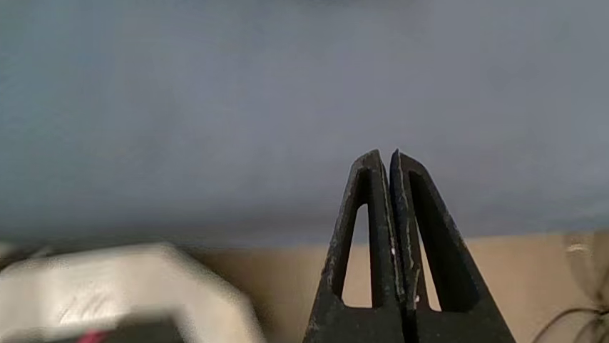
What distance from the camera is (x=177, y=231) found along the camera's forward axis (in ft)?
1.166

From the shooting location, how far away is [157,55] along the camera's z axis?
0.344 m

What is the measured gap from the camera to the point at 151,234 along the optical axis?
35.9 cm

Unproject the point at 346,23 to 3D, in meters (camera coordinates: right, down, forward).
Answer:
(0.032, -0.109, 0.337)

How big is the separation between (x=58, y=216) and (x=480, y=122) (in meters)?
0.323

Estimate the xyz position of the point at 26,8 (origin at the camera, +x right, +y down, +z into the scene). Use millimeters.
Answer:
(-204, -121, 356)

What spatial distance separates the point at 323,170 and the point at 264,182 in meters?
0.044

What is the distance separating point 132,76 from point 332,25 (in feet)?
0.495

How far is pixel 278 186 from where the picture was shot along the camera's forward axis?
338 mm

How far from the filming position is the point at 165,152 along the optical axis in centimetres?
34.3

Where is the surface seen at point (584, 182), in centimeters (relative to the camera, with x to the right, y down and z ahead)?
(21.7, 0.9, 33.6)

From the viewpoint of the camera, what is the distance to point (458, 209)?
337mm

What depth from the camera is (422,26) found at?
1.101ft

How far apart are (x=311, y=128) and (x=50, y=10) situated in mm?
212

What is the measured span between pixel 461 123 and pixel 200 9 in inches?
8.20

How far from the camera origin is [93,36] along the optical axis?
350 mm

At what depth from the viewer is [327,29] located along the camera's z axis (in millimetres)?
337

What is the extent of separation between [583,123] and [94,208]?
0.374 m
